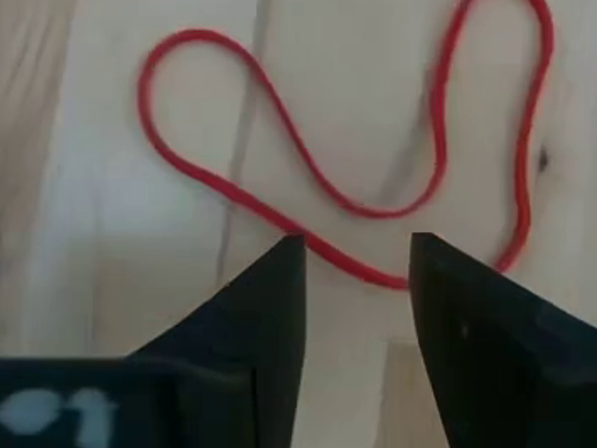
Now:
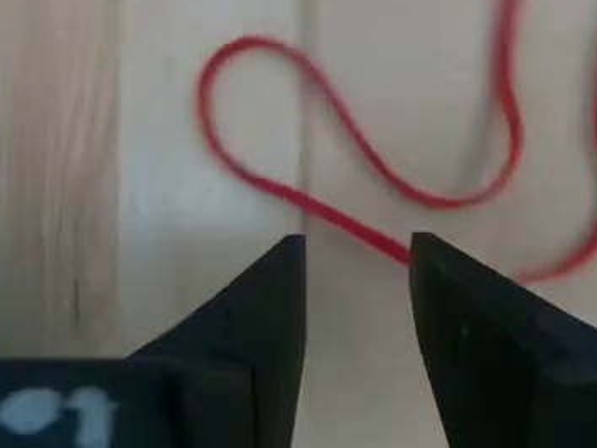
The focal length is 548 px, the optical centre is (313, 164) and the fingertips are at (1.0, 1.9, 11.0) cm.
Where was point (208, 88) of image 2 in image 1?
[153, 73]
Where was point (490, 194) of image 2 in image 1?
[414, 209]
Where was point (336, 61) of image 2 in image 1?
[284, 66]
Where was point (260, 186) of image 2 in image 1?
[193, 175]
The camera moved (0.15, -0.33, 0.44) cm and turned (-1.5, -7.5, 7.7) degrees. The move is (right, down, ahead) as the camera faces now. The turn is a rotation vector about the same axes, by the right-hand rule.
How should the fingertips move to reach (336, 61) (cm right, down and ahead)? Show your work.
In image 1: (284, 66)
Lens distortion: small
Without the rotation = (284, 66) rotated by (1.5, 7.5, -7.7) degrees = (342, 51)
Parallax in y = 51 − 61 = -10 px
Pixels from centre = 51 − 164 = -113 px
Depth = (focal length × move down − pixels from centre × move ahead) / parallax = (548 × (-0.33) − (-113) × 0.44) / (-10) = (-180.84 − (-49.72)) / (-10) = -131.12 / (-10) = 13.1 cm
Right of the camera = (x − centre x) × depth / focal length = (336 − 313) × 13.1 / 548 = 0.5 cm
Down from the camera = (y − centre y) × depth / focal length = (61 − 164) × 13.1 / 548 = -2.5 cm
Offset = (right, down, depth) − fingertips = (0.5, -2.5, 13.1) − (1.0, 1.9, 11.0) = (-0.5, -4.4, 2.1) cm
Between the fingers? no
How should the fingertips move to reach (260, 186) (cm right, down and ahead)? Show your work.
In image 1: (193, 175)
Lens distortion: small
Without the rotation = (193, 175) rotated by (1.5, 7.5, -7.7) degrees = (268, 172)
Parallax in y = 172 − 186 = -14 px
Pixels from centre = 172 − 164 = 8 px
Depth = (focal length × move down − pixels from centre × move ahead) / parallax = (548 × (-0.33) − 8 × 0.44) / (-14) = (-180.84 − 3.52) / (-14) = -184.36 / (-14) = 13.2 cm
Right of the camera = (x − centre x) × depth / focal length = (260 − 313) × 13.2 / 548 = -1.3 cm
Down from the camera = (y − centre y) × depth / focal length = (186 − 164) × 13.2 / 548 = 0.5 cm
Offset = (right, down, depth) − fingertips = (-1.3, 0.5, 13.2) − (1.0, 1.9, 11.0) = (-2.3, -1.4, 2.2) cm
Between the fingers? no
